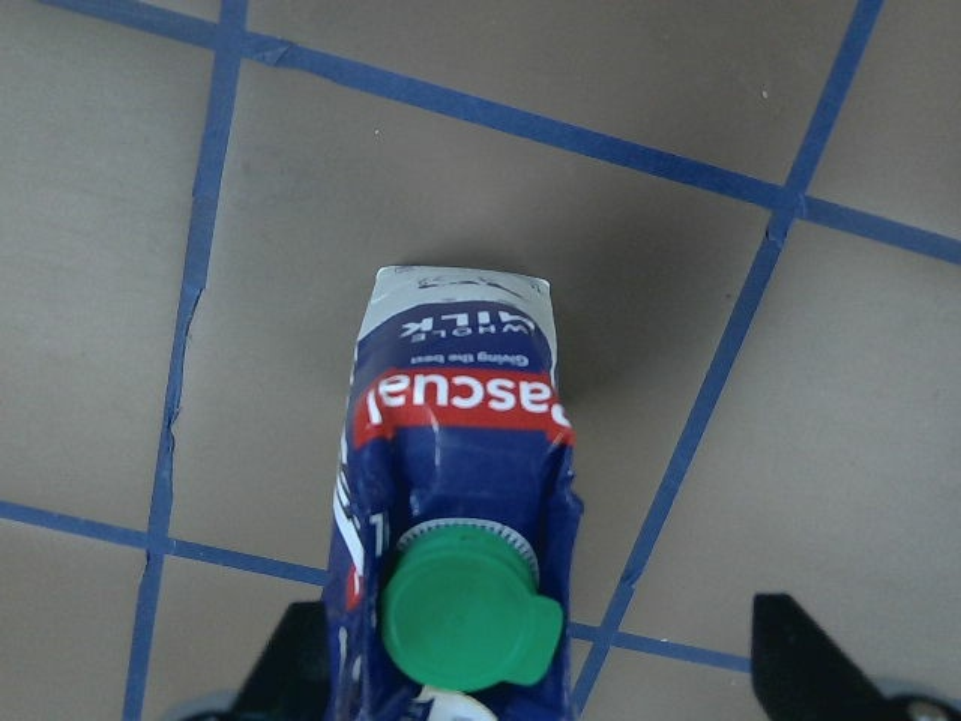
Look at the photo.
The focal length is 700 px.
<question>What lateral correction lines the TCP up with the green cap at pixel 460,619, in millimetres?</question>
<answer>16 mm to the left, more or less.</answer>
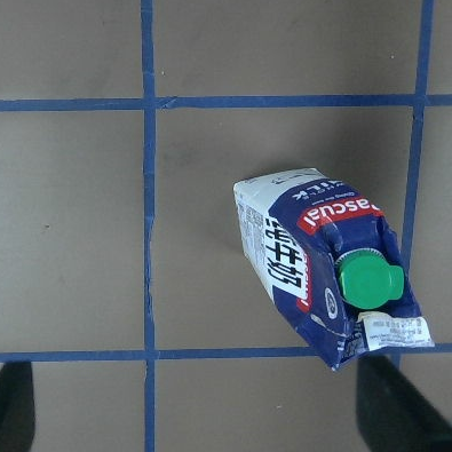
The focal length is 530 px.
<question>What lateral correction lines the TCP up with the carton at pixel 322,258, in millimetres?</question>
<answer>84 mm to the right, more or less.</answer>
